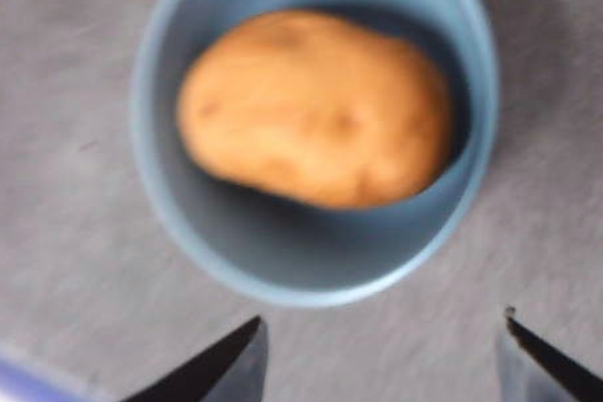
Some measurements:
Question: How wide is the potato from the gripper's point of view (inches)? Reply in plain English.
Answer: Measured across, the potato comes to 2.3 inches.

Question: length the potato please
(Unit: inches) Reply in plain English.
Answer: In the real world, the longest dimension of the potato is about 3.4 inches.

